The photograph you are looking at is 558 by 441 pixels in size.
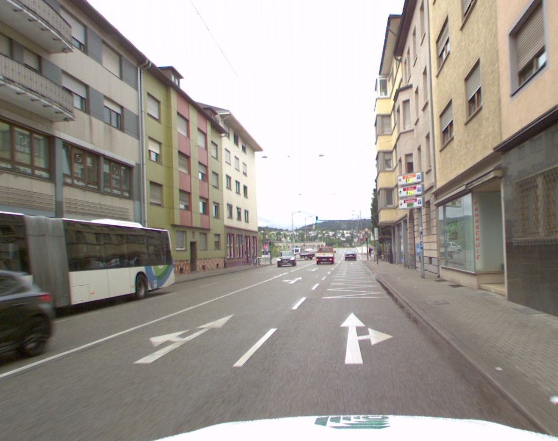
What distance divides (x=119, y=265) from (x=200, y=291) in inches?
150

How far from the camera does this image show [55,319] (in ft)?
26.5

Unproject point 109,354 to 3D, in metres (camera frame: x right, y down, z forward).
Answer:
(-2.64, 2.13, 7.63)

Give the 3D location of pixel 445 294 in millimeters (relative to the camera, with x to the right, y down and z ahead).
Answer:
(5259, 2288, 13490)

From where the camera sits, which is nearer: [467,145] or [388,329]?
[388,329]

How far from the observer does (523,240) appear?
9.65 meters

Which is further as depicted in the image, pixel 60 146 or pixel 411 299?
pixel 60 146

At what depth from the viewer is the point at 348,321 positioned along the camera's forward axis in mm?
10002

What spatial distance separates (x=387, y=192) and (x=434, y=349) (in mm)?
32852

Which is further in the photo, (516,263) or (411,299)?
(411,299)

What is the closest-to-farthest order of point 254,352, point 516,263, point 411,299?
point 254,352 < point 516,263 < point 411,299

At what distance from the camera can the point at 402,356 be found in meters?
6.55

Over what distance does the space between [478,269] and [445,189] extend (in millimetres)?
4777

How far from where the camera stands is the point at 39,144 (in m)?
21.9

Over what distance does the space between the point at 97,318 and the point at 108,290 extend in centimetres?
287

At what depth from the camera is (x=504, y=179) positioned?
10.7 m

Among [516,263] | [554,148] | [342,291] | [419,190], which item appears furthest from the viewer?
[419,190]

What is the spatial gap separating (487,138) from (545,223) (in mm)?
4444

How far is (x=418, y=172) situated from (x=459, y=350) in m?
19.6

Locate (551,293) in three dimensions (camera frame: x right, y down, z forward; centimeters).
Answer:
(537, 142, 816)

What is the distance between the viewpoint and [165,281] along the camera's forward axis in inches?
791

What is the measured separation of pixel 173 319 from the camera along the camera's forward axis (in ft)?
37.5

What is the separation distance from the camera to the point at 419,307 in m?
11.0
